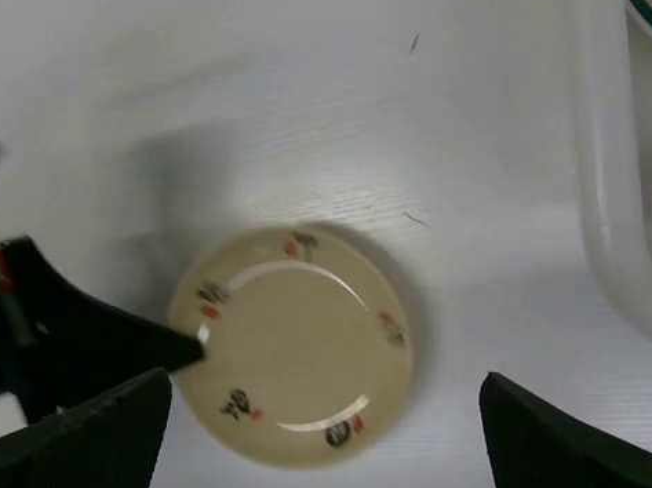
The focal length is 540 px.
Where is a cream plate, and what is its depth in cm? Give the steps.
Position in the image: (302, 378)
Edges: (228, 244), (355, 452)
Size in the image = √((355 - 228)² + (452 - 244)²) = 244 px
Actual size ≈ 14.8 cm
Distance = focal length · actual size / size in the image = 540 · 14.8 / 244 = 32.8 cm
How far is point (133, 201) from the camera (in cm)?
36.2
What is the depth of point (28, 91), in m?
0.369
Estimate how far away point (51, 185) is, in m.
0.378
